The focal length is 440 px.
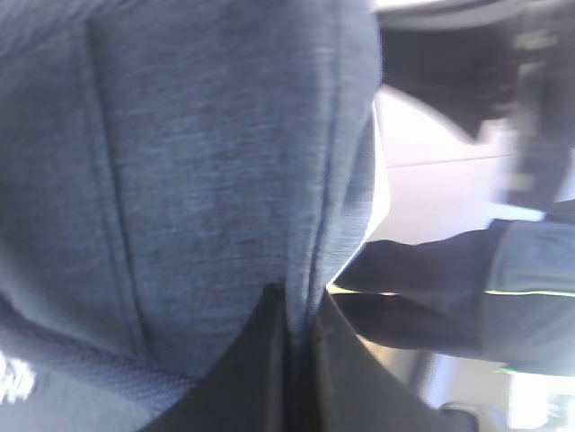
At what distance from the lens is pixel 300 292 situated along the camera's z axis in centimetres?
11.1

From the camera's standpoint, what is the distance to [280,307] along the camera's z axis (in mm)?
102

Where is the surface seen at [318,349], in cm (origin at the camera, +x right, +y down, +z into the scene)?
(0.6, 2.8, 8.5)

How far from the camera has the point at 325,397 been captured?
0.229 ft

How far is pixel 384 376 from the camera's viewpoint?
7.6 cm

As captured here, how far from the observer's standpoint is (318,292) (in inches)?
4.26

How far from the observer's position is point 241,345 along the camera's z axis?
8.7 centimetres

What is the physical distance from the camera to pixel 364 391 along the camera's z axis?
2.81 inches

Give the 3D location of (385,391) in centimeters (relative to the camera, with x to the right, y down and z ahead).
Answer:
(1.6, 3.1, 7.1)

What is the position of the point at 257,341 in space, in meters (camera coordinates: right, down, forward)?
(-0.006, 0.028, 0.087)

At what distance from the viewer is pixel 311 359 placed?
8.4 centimetres

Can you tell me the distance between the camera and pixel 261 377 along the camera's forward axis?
0.075m
